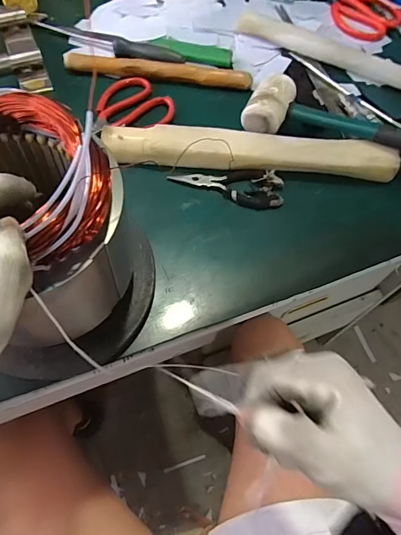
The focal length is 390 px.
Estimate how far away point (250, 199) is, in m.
0.433
